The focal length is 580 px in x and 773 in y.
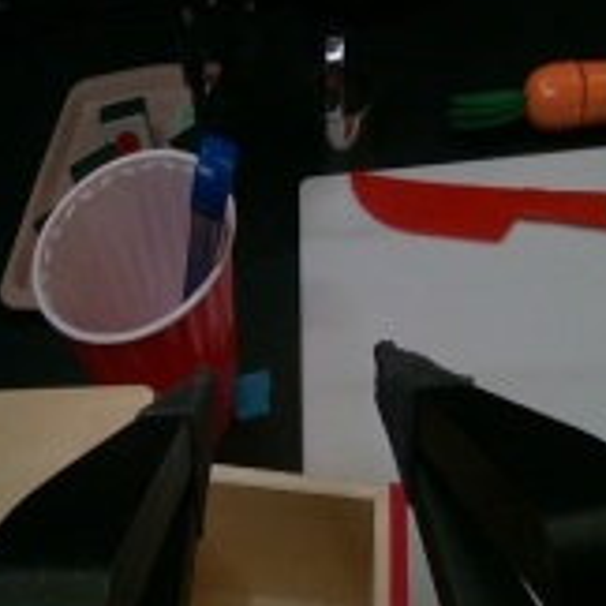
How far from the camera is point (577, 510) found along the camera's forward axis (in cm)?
7.6

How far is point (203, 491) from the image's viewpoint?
13.1 centimetres

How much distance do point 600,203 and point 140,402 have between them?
312 mm

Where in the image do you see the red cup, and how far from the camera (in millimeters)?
(136, 274), 325 millimeters

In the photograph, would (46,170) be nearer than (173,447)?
No

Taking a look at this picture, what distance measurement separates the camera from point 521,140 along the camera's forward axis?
0.425 meters

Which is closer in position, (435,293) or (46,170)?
(435,293)

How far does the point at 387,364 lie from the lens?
139mm

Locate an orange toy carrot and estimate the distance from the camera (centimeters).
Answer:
(574,91), 40.6 centimeters

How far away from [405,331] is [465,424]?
25.1cm

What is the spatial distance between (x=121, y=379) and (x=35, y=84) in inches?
15.32

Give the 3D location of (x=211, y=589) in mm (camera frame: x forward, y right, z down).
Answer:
(272, -43, 102)

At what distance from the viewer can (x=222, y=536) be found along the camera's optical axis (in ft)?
0.789

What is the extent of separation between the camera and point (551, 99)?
16.06 inches

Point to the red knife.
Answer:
[499,211]

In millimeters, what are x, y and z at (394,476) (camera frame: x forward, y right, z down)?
(302, 47, 68)

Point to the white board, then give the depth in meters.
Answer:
(551, 331), 0.338 meters

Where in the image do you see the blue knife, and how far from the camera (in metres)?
(203, 196), 0.197 metres

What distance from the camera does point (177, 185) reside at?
0.302 metres

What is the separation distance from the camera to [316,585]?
0.255 m

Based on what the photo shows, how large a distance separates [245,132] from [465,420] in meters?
0.394

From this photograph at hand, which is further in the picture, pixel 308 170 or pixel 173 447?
pixel 308 170
